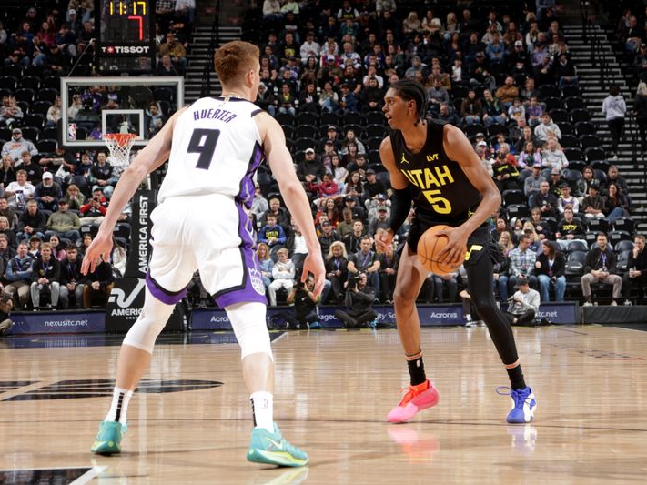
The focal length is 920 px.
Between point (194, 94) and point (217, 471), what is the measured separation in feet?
62.0

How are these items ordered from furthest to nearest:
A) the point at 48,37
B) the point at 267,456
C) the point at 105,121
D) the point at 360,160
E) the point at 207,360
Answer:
the point at 48,37
the point at 360,160
the point at 105,121
the point at 207,360
the point at 267,456

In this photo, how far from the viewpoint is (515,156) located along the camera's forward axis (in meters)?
18.4

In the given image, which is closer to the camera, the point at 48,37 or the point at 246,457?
the point at 246,457

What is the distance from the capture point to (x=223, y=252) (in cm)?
383

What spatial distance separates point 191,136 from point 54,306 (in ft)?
37.3

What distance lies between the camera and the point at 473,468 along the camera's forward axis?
3.69 meters

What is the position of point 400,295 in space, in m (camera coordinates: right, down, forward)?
(0.45, 0.30, 5.34)

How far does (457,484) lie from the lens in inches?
134

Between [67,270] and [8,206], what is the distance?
2.12 meters

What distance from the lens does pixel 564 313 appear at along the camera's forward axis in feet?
50.0

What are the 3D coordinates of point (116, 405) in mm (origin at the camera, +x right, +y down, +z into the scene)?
(-920, 725, 4118)

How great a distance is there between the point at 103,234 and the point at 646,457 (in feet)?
8.22

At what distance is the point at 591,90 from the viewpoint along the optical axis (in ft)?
72.8

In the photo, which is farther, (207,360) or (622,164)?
(622,164)

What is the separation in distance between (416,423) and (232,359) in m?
4.26

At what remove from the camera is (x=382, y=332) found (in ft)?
43.5

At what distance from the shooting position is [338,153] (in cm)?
1833

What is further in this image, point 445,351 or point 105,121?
point 105,121

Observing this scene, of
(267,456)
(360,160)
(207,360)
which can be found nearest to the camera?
(267,456)

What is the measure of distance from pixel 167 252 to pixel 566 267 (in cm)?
1299

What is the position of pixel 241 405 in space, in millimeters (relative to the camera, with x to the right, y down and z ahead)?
(-502, 998, 5664)

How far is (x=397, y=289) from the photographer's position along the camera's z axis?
5363 mm
